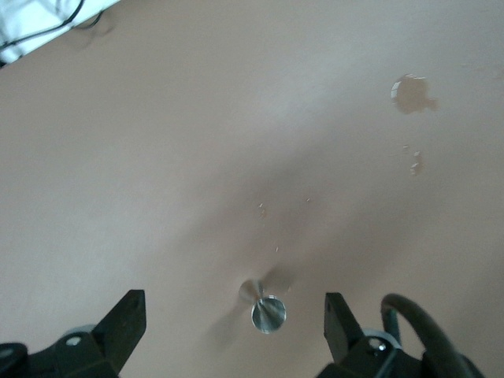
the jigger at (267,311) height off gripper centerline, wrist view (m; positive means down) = 0.12
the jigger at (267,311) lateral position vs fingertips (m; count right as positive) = 0.03
